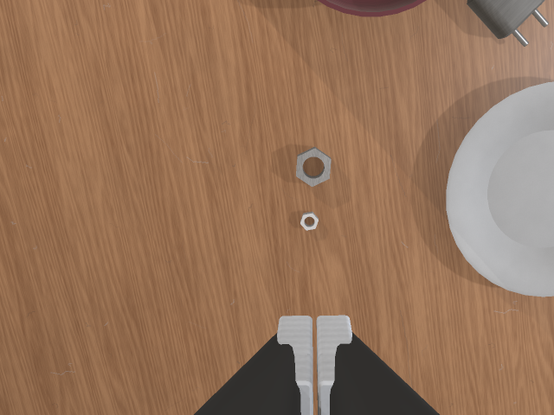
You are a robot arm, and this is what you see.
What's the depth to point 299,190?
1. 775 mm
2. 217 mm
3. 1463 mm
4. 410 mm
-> 4
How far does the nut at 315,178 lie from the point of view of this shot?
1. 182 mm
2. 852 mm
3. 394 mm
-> 3
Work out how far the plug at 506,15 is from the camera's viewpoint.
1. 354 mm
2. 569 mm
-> 1
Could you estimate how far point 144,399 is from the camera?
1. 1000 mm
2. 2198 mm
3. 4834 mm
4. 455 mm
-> 4
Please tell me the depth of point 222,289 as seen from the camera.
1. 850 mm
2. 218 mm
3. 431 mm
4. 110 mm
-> 3
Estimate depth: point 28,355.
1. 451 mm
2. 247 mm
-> 1
